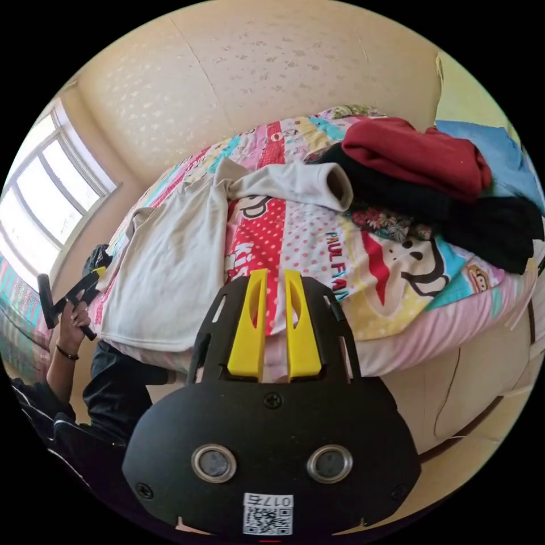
(1) For this image, determine the depth of the spot at pixel (218, 240). (in cm) Leave out the unit.
Solution: 32
(2) How far into the scene is the spot at pixel (331, 221), counting from the camera (cm)? Leave out the unit.
Solution: 29
(3) How far into the scene is the spot at pixel (269, 217), counting from the camera (cm)? Leave out the unit.
Solution: 33
(4) Work out how far the spot at pixel (205, 271) is from the camera's viewpoint. (in cm) Leave out the unit.
Solution: 29
(5) Report the depth difference of the spot at pixel (213, 188) with respect to the spot at pixel (339, 415). (in cm) Leave out the unit.
Solution: 38
(6) Work out how far the spot at pixel (306, 345) is from the camera's viewpoint. (in cm) Leave out the unit.
Solution: 7
